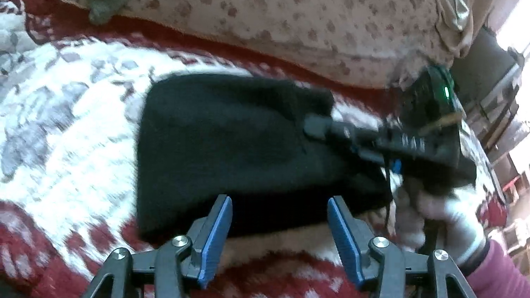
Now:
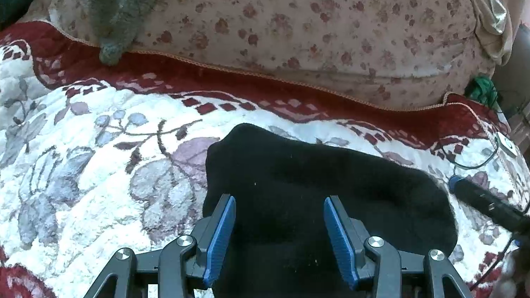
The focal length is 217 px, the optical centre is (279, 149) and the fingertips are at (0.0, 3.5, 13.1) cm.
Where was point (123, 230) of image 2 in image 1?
[115, 147]
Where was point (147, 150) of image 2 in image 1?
[140, 86]
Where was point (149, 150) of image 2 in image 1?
[142, 86]
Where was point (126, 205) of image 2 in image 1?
[120, 126]
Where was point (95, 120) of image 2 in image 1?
[90, 63]
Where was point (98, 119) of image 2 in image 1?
[93, 62]
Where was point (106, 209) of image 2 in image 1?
[99, 130]
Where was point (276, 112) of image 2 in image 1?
[250, 71]
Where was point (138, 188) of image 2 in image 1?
[133, 113]
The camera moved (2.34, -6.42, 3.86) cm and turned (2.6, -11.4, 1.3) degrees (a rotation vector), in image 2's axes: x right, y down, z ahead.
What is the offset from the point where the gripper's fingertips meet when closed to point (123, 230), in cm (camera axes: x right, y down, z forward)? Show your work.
In image 1: (115, 147)
Lens distortion: too large to triangulate
Depth ≈ 15.0 cm
Right of the camera ≈ -14.2 cm
Down from the camera ≈ 7.4 cm
From the fingertips = (right, down, depth) - fingertips = (-14.2, 7.4, 15.0) - (0.0, 3.5, 13.1) = (-14.2, 3.9, 1.9) cm
Between the fingers? no
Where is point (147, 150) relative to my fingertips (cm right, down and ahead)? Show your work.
In image 1: (140, 86)
Lens distortion: too large to triangulate
Depth ≈ 21.2 cm
Right of the camera ≈ -14.8 cm
Down from the camera ≈ 0.2 cm
From the fingertips = (right, down, depth) - fingertips = (-14.8, 0.2, 21.2) - (0.0, 3.5, 13.1) = (-14.8, -3.3, 8.1) cm
Between the fingers? no
